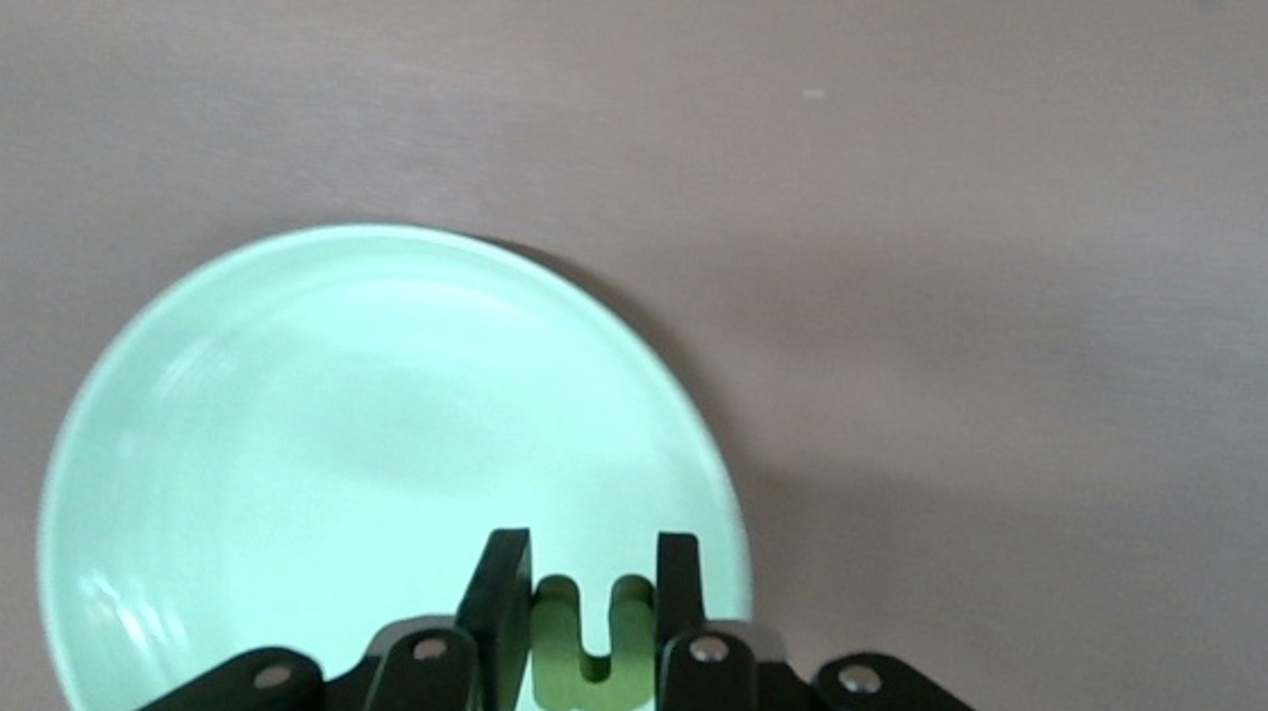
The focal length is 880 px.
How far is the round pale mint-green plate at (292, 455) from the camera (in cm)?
24.8
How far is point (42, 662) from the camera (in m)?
0.28
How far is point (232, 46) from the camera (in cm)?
26.1
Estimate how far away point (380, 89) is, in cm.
25.8
